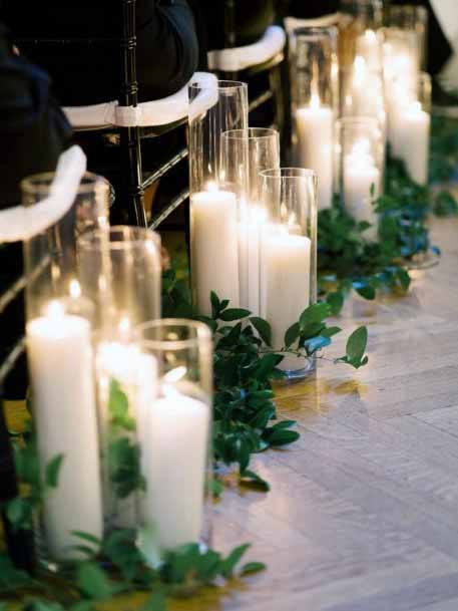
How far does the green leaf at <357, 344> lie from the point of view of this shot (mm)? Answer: 2870 millimetres
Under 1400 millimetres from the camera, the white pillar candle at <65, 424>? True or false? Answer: False
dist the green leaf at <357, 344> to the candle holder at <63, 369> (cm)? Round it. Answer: 78 centimetres
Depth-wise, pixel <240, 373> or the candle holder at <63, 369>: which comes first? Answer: The candle holder at <63, 369>
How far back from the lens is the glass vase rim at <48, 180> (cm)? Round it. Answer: 222 centimetres
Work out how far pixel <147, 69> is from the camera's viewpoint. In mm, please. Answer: 2830 millimetres
